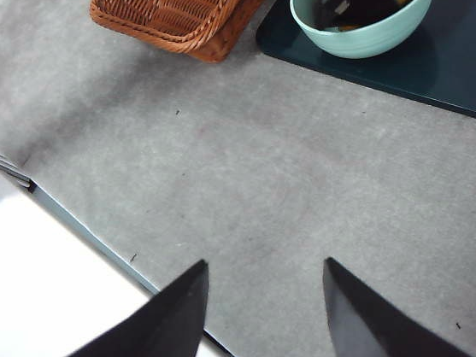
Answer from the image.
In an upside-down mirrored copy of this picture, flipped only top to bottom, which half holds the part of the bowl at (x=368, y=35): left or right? Right
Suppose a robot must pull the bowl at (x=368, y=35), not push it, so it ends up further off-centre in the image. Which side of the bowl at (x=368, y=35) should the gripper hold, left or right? Right
